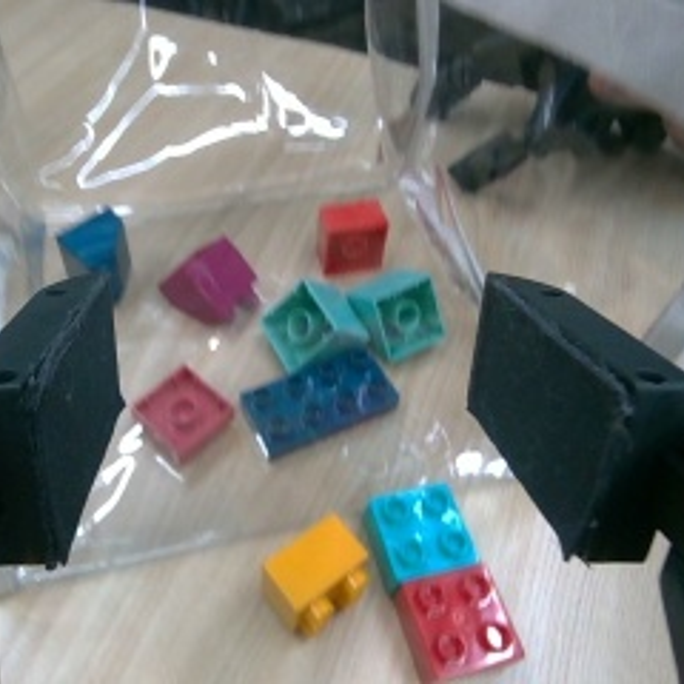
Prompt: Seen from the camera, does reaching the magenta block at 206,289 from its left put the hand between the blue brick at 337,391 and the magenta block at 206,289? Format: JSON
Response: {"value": "no"}

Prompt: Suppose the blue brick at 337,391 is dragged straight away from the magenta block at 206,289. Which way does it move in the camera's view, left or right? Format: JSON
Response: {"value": "right"}

